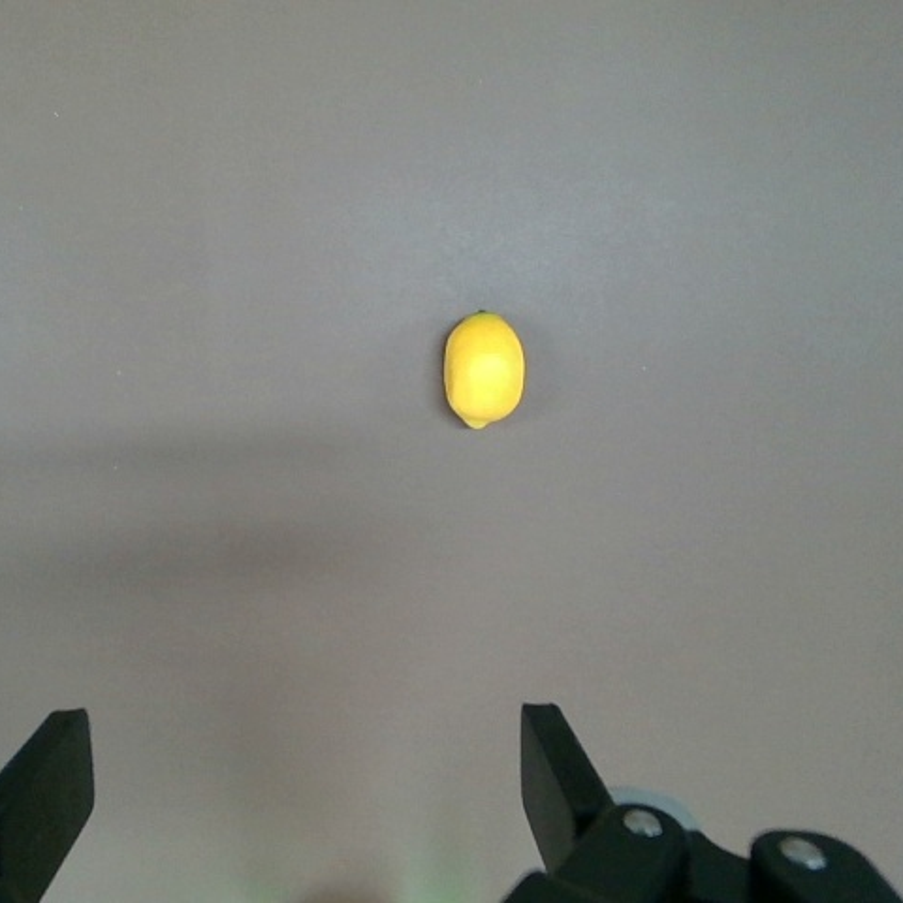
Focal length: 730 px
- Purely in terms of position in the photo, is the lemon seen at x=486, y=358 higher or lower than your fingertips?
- Higher.
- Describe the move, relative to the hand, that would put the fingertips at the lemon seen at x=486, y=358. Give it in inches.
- Right: 4.5 in, up: 3.4 in, forward: 15.5 in.
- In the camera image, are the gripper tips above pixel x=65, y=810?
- Yes.
